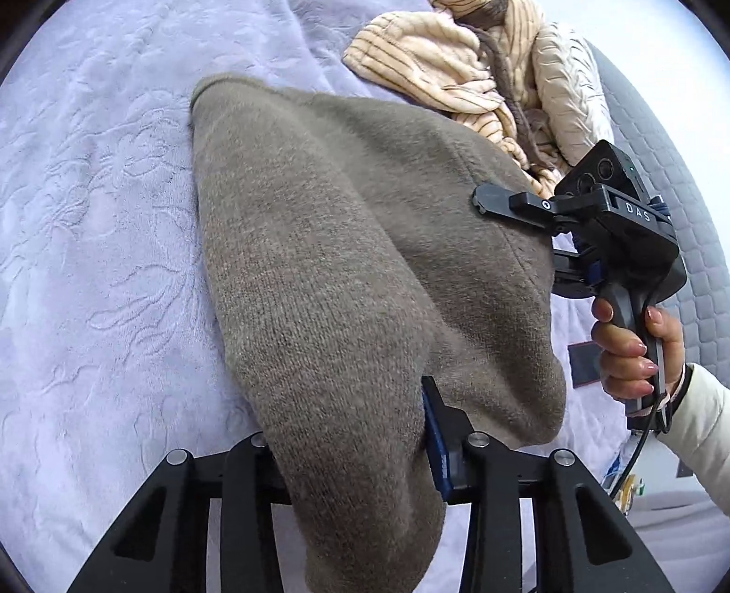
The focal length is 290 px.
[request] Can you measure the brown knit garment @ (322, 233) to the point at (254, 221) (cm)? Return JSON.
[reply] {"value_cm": 2.7}
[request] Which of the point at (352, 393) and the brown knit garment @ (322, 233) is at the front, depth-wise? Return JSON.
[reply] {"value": "point at (352, 393)"}
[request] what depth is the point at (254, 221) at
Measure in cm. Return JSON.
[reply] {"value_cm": 10.1}
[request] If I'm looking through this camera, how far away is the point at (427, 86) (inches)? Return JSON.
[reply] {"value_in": 12.3}
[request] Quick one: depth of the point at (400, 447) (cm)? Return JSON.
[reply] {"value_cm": 7.6}
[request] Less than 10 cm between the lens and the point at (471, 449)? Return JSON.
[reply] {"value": true}
